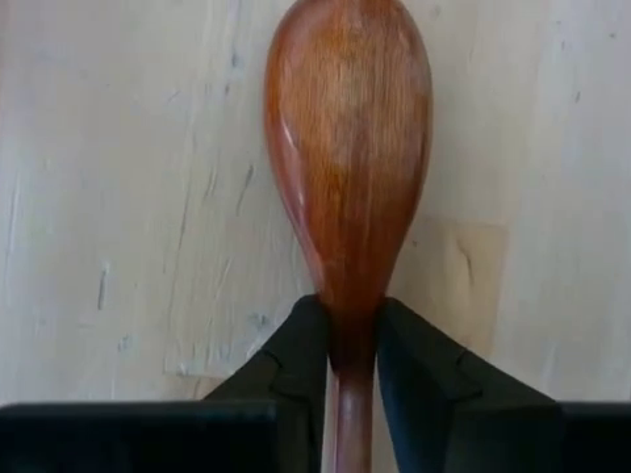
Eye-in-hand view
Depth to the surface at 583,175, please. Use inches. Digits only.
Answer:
3.2
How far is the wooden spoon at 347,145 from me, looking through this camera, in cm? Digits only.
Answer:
7.2
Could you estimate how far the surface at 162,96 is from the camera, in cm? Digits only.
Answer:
7.3
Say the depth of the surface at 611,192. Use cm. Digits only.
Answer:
8.1
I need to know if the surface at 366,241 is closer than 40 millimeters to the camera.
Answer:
No.
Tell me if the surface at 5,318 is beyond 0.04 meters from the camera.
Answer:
Yes.
